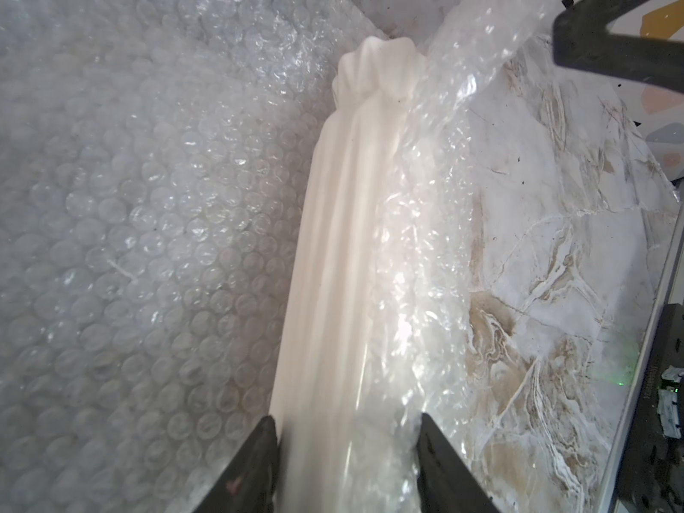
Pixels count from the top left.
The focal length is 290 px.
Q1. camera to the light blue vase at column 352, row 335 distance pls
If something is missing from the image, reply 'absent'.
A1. absent

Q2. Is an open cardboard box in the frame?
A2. no

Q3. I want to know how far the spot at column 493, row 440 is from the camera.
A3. 172 mm

